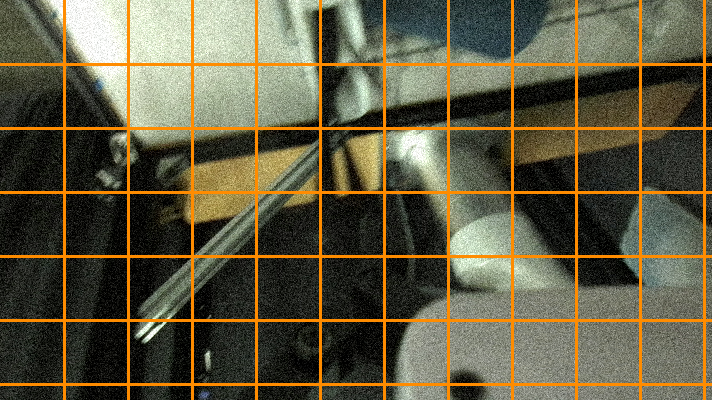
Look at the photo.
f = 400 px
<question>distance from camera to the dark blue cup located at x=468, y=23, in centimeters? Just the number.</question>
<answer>31.9</answer>
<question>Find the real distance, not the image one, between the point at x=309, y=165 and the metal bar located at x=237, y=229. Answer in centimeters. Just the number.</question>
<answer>10.8</answer>
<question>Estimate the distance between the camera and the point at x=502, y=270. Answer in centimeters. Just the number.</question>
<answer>41.0</answer>
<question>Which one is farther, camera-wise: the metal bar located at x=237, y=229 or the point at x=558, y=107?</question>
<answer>point at x=558, y=107</answer>
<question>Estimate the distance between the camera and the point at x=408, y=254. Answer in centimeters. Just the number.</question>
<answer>11.3</answer>
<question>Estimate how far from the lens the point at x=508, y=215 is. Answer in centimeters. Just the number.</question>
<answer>44.8</answer>
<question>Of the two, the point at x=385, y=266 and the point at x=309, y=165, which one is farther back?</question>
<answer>point at x=309, y=165</answer>
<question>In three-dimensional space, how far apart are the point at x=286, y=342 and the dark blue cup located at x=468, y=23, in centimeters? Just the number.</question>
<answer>65.9</answer>
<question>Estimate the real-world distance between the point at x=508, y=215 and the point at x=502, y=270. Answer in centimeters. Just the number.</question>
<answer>7.0</answer>
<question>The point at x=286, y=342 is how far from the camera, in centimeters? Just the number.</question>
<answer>77.7</answer>
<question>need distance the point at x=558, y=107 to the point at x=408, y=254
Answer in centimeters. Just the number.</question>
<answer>53.6</answer>
